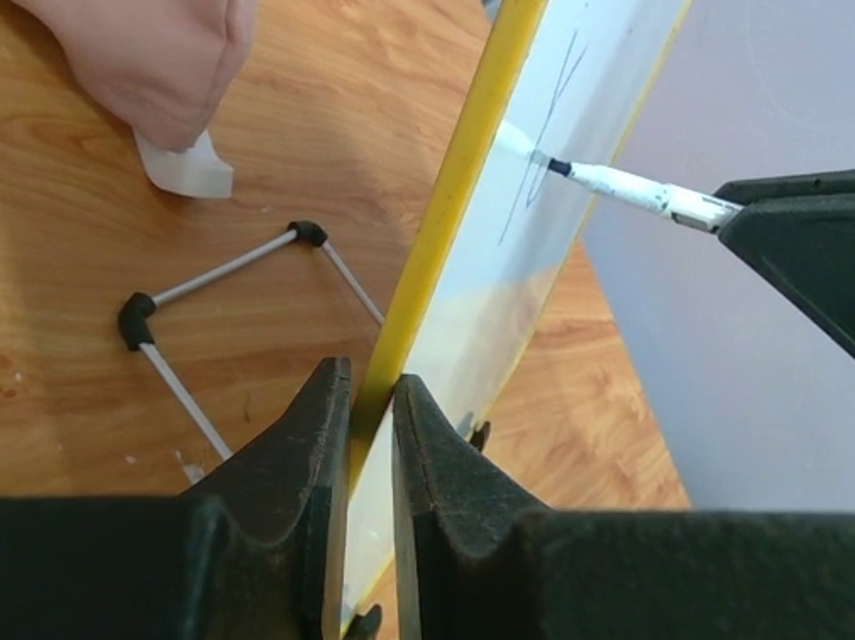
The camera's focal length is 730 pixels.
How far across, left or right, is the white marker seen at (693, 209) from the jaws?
Right by 8.6 cm.
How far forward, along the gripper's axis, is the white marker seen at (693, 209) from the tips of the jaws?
6.5 cm.
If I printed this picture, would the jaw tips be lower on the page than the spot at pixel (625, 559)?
No.
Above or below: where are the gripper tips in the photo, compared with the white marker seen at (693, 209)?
Below.
